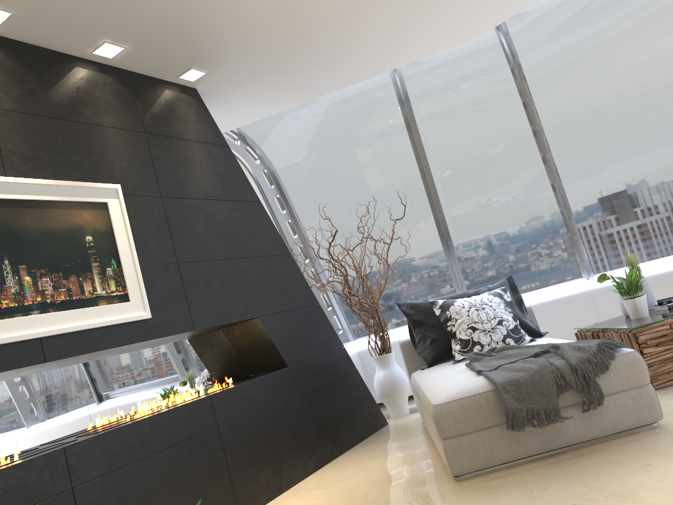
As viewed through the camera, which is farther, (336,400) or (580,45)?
(580,45)

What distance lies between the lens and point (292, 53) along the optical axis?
417 cm

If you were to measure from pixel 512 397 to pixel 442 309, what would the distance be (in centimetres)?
156

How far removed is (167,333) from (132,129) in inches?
51.4

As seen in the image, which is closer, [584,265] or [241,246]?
[241,246]

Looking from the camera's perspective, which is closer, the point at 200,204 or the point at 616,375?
the point at 616,375

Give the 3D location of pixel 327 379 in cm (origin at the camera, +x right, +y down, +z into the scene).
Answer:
(-7, 99, 458)

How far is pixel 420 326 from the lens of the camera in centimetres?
473

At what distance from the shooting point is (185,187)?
12.8 feet

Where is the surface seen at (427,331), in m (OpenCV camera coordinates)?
(0.73, 0.63, 4.66)

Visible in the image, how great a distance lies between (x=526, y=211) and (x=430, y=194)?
101 centimetres

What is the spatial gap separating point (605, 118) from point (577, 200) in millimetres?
862

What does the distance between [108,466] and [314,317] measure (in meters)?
2.10

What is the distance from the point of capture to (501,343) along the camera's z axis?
13.9ft

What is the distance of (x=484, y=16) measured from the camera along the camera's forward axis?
14.5ft

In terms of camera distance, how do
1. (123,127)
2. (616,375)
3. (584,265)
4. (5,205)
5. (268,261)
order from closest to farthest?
(5,205) → (616,375) → (123,127) → (268,261) → (584,265)

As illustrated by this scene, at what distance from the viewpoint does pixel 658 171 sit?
17.7 ft

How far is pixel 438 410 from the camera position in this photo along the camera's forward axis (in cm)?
311

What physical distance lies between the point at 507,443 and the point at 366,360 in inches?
124

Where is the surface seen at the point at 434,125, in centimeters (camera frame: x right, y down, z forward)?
(102, -131, 603)

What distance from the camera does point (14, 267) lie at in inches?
109

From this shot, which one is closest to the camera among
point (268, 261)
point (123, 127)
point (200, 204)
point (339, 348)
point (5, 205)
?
point (5, 205)

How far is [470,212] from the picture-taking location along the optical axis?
618cm
